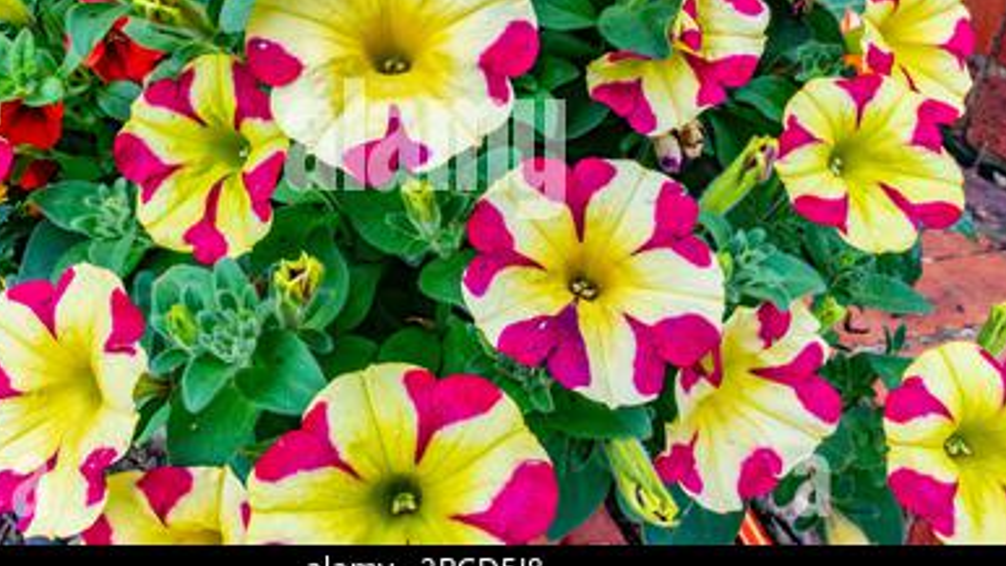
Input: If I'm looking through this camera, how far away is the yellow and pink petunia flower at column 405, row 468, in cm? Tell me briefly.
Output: 39.4 cm or so.
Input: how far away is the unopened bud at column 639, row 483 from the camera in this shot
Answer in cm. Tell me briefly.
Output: Close to 41.4 cm.
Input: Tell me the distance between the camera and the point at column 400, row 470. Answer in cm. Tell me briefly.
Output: It's 39.4 cm away.
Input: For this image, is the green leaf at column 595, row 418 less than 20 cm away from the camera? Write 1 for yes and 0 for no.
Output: 0
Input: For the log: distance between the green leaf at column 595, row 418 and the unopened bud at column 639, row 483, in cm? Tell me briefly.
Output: Straight line: 2.1 cm.
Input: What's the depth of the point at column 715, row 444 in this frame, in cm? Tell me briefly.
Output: The depth is 42.5 cm.
